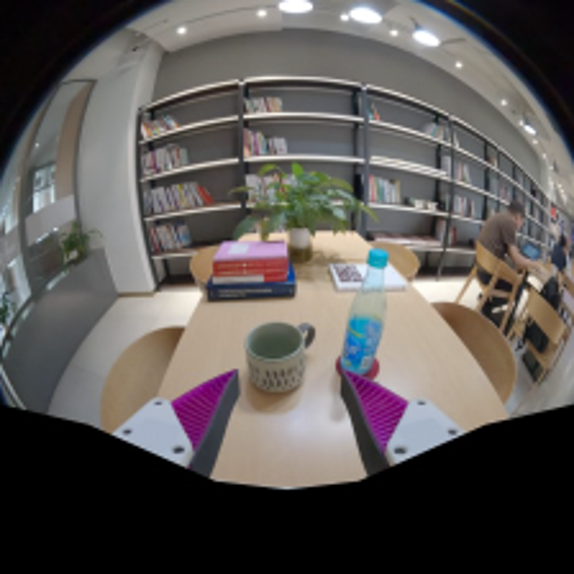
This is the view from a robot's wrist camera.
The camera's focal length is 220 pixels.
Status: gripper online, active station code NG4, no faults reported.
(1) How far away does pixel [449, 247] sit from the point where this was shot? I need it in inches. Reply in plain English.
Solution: Looking through the camera, pixel [449, 247] is about 82.5 in away.
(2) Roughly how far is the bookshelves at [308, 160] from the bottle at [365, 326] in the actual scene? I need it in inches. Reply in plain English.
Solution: Straight-line distance, the bookshelves at [308, 160] to the bottle at [365, 326]: 75.8 in.
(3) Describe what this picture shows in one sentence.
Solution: A gripper with purple-lined fingers reaches over a light wooden table holding a mug, a bottle, books and a potted plant, with tall shelves of books behind it.
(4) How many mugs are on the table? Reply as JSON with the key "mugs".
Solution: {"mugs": 1}
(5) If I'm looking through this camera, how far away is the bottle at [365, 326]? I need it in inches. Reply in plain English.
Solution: The range from the camera to the bottle at [365, 326] is 13.0 in.
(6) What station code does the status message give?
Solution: Station code NG4
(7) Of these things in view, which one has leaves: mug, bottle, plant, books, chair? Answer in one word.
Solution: Plant
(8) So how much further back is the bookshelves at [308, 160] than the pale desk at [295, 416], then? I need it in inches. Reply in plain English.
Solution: Relative to the camera, the bookshelves at [308, 160] is deeper than the pale desk at [295, 416] by 59.2 in.
